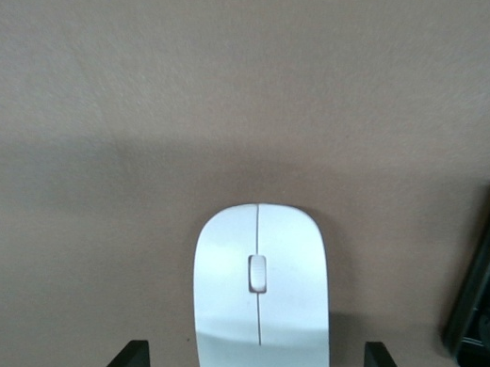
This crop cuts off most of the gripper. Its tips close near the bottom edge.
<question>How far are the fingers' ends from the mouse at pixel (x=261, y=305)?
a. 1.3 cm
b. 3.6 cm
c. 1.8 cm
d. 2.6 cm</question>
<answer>b.</answer>
